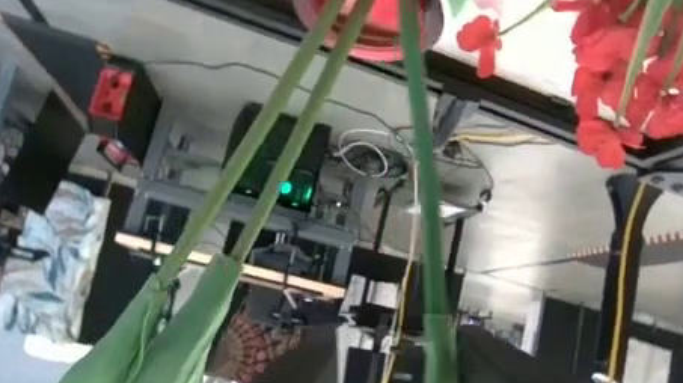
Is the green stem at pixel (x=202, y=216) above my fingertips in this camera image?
Yes.
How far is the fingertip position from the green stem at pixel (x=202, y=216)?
0.06 meters.
